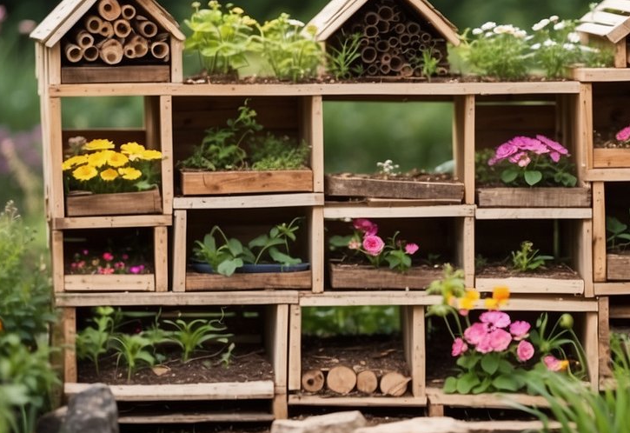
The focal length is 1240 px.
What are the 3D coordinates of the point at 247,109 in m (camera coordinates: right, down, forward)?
(-0.30, -0.47, 5.56)

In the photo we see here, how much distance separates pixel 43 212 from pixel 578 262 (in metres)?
4.20

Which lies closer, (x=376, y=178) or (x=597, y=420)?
(x=597, y=420)

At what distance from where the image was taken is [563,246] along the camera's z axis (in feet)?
19.4

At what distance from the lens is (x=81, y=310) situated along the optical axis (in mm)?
5900

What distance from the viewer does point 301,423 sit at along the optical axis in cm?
487

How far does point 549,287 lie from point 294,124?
1481 mm

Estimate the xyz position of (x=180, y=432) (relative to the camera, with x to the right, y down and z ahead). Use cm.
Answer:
(-57, 92, 535)

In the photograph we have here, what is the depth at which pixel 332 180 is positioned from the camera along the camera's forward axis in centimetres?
544

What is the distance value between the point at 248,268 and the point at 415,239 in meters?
0.97

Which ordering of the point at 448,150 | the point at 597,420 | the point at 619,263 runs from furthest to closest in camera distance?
1. the point at 448,150
2. the point at 619,263
3. the point at 597,420

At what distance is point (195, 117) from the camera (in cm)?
583

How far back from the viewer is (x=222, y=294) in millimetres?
5303

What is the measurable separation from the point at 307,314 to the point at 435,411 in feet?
3.76

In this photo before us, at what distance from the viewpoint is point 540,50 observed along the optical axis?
547cm

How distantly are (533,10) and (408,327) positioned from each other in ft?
38.0

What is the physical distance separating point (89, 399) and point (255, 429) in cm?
85

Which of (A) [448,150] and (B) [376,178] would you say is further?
(A) [448,150]

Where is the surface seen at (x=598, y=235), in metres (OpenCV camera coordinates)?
(1.22, 0.08, 5.30)

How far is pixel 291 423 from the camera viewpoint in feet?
16.0

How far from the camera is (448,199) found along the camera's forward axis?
5364 mm

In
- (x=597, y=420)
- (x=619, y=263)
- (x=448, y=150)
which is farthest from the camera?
(x=448, y=150)
